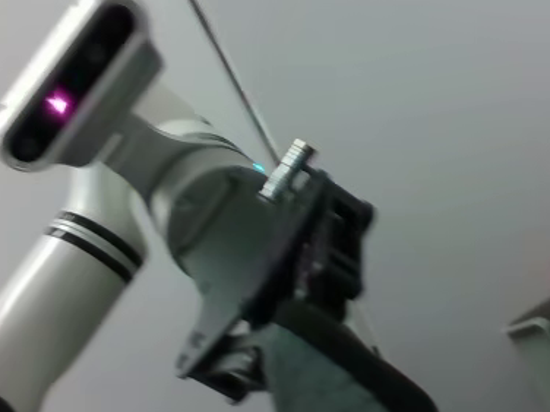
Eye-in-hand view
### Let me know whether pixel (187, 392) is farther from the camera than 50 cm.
Yes.

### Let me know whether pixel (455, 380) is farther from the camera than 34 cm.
Yes.

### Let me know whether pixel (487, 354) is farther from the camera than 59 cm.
Yes.

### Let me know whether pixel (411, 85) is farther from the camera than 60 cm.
Yes.

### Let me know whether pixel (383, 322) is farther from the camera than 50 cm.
Yes.

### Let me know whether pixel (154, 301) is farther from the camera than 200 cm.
No.

